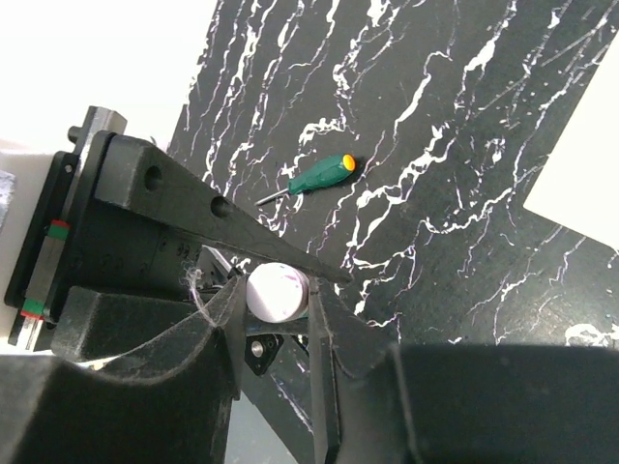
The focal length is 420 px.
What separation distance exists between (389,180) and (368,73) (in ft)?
0.361

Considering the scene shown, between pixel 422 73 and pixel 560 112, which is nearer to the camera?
pixel 560 112

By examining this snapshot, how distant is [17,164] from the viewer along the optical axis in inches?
4.31

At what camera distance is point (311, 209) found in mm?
473

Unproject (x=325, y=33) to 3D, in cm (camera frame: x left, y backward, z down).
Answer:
(-1.7, -45.4, -21.4)

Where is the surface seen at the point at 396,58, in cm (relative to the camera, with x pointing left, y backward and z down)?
(-8.2, -40.0, -16.5)

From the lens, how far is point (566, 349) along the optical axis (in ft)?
0.115

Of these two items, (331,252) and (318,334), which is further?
(331,252)

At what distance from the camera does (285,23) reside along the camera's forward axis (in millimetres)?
491

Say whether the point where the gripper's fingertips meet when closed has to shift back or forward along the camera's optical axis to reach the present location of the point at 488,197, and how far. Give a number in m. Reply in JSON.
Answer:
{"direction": "forward", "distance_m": 0.201}

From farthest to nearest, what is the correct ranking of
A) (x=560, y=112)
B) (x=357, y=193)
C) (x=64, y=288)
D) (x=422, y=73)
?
(x=357, y=193) > (x=422, y=73) > (x=560, y=112) > (x=64, y=288)

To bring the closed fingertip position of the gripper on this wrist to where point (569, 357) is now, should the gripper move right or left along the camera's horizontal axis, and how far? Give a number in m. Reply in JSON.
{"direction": "right", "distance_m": 0.033}

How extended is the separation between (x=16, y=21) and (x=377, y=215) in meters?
0.473

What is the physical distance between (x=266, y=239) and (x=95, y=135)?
7.5cm

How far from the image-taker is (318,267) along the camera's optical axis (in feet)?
0.626

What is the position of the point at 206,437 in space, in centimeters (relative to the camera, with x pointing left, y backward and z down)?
(1.9, -7.5, 3.7)

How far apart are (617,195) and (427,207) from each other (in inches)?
5.54

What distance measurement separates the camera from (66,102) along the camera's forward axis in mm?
567

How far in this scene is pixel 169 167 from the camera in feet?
0.446

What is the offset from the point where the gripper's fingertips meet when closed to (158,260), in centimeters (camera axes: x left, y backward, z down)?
(4.7, -1.2, -0.8)

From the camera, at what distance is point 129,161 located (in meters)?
0.124

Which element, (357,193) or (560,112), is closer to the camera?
(560,112)

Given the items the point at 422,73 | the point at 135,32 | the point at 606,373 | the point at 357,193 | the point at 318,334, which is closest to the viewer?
the point at 606,373

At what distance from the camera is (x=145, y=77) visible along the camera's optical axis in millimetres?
618

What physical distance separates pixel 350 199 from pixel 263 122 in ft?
0.539

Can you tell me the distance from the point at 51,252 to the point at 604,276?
339 mm

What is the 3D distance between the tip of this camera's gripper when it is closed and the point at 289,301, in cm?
1.2
